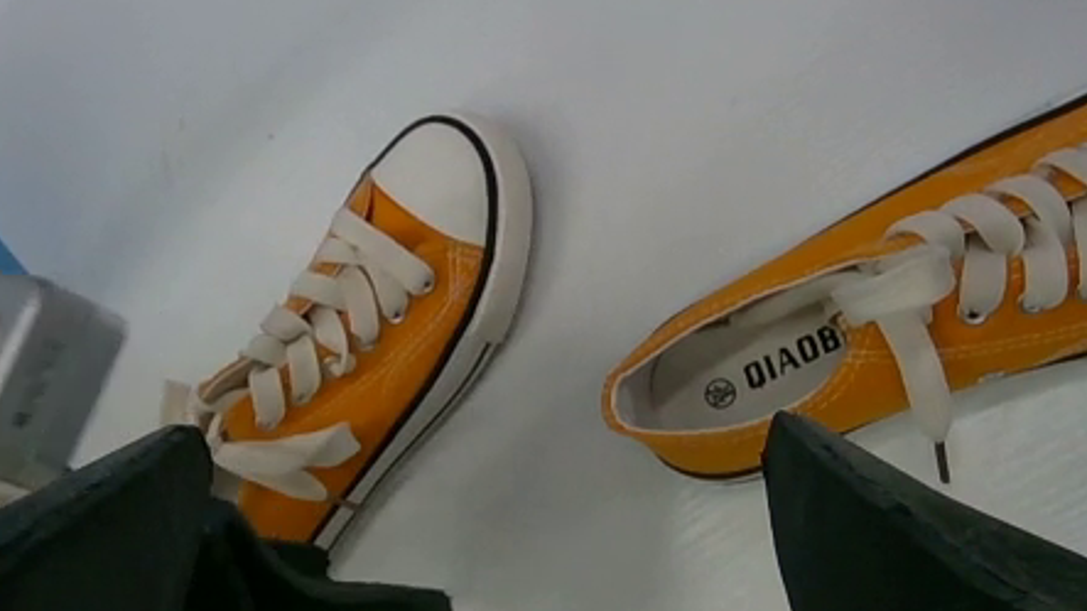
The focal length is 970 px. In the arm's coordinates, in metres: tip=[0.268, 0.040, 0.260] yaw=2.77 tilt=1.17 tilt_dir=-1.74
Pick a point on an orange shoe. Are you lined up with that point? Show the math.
Orange shoe: at (384, 332)
Going straight down, the gripper lands at: (782, 513)
Offset right in the image ≈ -0.142 m
Offset up in the image ≈ 0.072 m
Image right, in the arm's axes = (cos(yaw), sin(yaw)) = (cos(2.77), sin(2.77)) = (-0.932, 0.363)
Image up, in the arm's axes = (-sin(yaw), cos(yaw)) = (-0.363, -0.932)
Move = offset right * image right + offset up * image up = -0.142 * (-0.932, 0.363) + 0.072 * (-0.363, -0.932) = (0.106, -0.119) m
New position = tip + move = (0.268, 0.040) + (0.106, -0.119) = (0.374, -0.079) m
Distance to move = sqrt(0.106^2 + (-0.119)^2) = 0.159 m
Lined up (within 0.02 m)? 0.159 >= 0.02, so no
